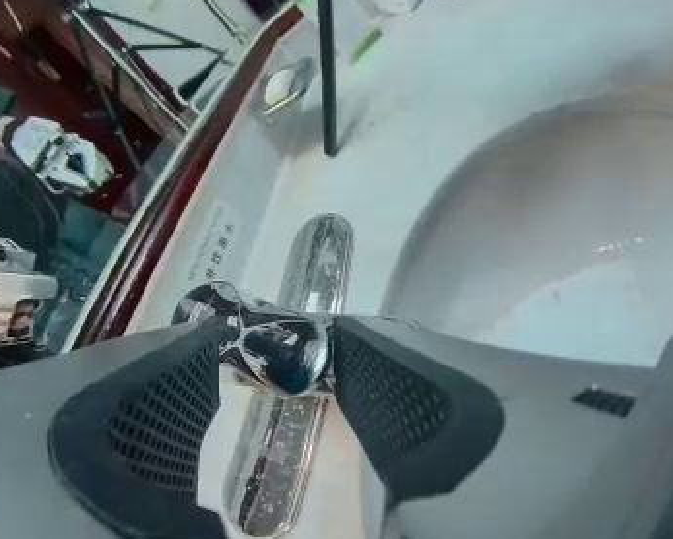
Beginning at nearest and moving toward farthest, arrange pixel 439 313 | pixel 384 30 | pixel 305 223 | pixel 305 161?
pixel 439 313, pixel 305 223, pixel 305 161, pixel 384 30

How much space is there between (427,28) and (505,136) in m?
0.276

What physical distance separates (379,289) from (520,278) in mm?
102

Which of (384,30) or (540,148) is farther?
(384,30)

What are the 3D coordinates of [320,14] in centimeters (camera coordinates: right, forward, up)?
(-0.5, 21.8, 24.9)

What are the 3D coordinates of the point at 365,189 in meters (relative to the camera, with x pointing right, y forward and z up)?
(0.031, 0.289, 0.079)

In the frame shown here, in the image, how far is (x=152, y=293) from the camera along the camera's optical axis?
22.0 cm

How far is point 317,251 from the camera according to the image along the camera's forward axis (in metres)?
0.280

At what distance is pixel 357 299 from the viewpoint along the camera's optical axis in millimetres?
245

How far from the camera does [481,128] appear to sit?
247mm

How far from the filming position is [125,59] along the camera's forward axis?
1.086 feet

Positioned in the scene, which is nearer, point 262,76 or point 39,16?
point 262,76

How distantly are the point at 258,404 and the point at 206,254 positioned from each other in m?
0.143

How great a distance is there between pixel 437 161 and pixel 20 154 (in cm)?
63.9

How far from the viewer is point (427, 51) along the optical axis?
0.330m

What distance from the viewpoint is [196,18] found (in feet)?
1.718

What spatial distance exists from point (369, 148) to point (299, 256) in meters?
0.145

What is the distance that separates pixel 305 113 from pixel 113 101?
52.1cm

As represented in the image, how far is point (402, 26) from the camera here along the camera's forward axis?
0.389m

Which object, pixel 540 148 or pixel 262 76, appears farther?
pixel 262 76

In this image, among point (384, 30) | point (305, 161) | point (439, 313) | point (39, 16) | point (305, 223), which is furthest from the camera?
point (39, 16)

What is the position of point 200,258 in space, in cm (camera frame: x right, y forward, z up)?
(-12.8, 26.4, 0.5)

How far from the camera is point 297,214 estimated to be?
1.055 ft
